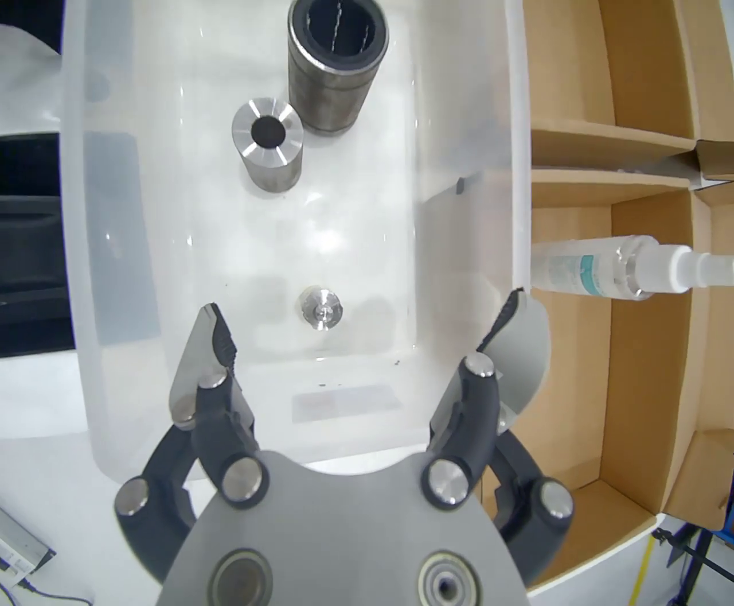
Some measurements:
How far away from the viewer does the small plug at pixel (319, 309) sit?
(1) 348 millimetres
(2) 79 millimetres
(3) 38 millimetres
(4) 166 millimetres
-> (4)
Looking at this photo, would you say the spot at (343, 241) is nearer to the camera than the spot at (546, 400)?
(1) No
(2) Yes
-> (2)
distance from camera to the small bottle at pixel (596, 268)?
(1) 164 millimetres
(2) 272 millimetres
(3) 98 millimetres
(4) 59 millimetres
-> (1)
At what distance from the camera does the spot at (170, 365) appear?
(1) 87 millimetres
(2) 40 millimetres
(3) 185 millimetres
-> (3)
Range to the spot at (569, 201)?
(1) 417 millimetres
(2) 222 millimetres
(3) 63 millimetres
(4) 118 millimetres
-> (2)
Which is the far one, the spot at (253, 317) or the spot at (515, 55)?
(1) the spot at (515, 55)
(2) the spot at (253, 317)
-> (2)
Distance of the small plug at pixel (319, 309) relative to the small bottle at pixel (596, 268)?
(1) 109 millimetres
(2) 176 millimetres
(3) 285 millimetres
-> (2)
What's the depth of the spot at (235, 303) in this frame?
(1) 199 millimetres
(2) 291 millimetres
-> (1)
